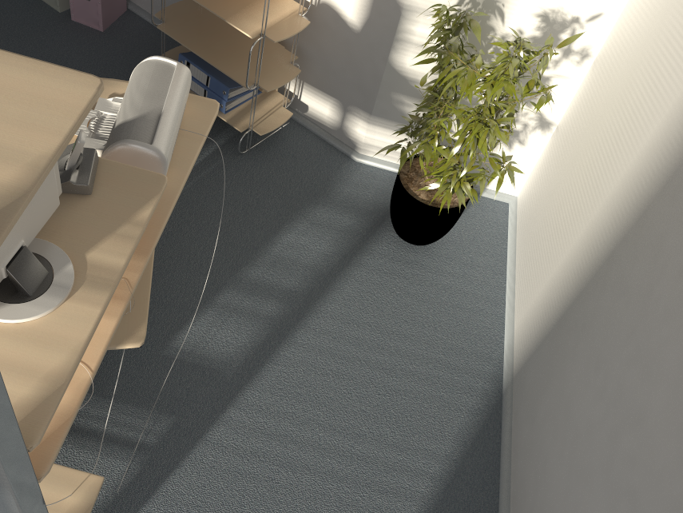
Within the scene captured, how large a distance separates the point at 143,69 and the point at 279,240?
3.39 ft

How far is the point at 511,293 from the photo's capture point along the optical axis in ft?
10.2

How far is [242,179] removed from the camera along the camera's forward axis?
324cm

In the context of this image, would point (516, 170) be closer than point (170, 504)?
No

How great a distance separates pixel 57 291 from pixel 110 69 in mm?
2217

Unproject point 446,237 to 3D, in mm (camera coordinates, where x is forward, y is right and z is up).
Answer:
(3267, 480, 86)

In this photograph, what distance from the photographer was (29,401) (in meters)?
1.46

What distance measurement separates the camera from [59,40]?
3.60 metres

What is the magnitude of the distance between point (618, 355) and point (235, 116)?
2.05m

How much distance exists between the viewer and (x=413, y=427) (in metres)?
2.61

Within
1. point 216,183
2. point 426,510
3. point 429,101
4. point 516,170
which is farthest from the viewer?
point 216,183

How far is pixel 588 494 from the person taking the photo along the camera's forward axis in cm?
192

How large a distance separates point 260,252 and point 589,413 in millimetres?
1491

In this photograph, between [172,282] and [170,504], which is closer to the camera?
[170,504]

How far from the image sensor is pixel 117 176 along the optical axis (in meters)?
1.91

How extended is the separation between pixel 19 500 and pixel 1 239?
0.68m

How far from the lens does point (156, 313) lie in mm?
2698

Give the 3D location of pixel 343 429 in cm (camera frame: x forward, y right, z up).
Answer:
(255, 1, -63)

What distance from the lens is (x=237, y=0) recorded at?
3015mm

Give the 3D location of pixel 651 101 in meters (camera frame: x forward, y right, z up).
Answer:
(2.23, 0.96, 0.48)

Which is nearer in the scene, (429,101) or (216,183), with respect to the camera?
(429,101)

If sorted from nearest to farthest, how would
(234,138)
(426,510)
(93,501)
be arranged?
(93,501) < (426,510) < (234,138)

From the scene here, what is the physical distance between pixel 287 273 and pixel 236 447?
80 centimetres
